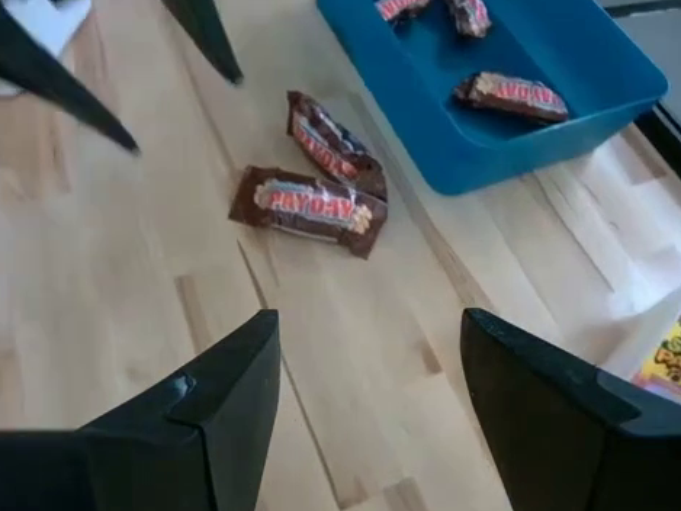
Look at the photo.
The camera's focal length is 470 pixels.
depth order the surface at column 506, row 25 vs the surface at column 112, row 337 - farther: The surface at column 506, row 25.
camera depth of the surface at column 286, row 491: 244 millimeters.
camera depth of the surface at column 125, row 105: 339 millimeters.
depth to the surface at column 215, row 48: 210 millimeters.
